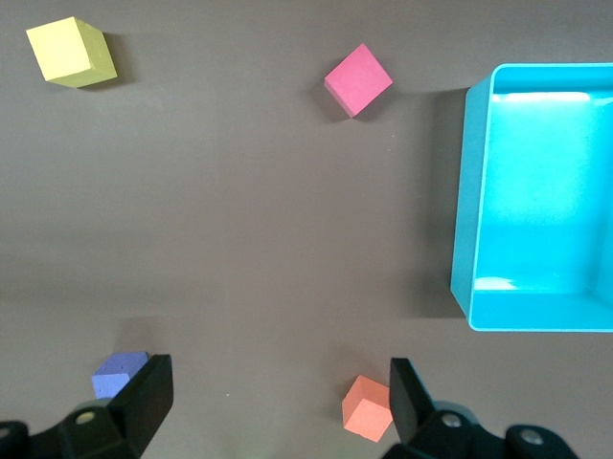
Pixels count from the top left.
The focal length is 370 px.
Q1. how far away is pixel (582, 235) from the camera in this shot
Give it in centimeters. Leave out the unit.
A1. 53.9

Q2. What's the z-distance of pixel (589, 145) from the camera? Give it in centimeters. Leave out the unit.
A2. 51.0

Q3. Is pixel (425, 155) or pixel (258, 376) the nearer one?
A3. pixel (425, 155)

Q4. Say the depth of pixel (408, 204). Give it in centimeters. Leave out the unit.
A4. 54.2

Q5. How far is pixel (91, 410) from me, looking through this camera? Give it in centimeters. Leave out the unit.
A5. 11.0

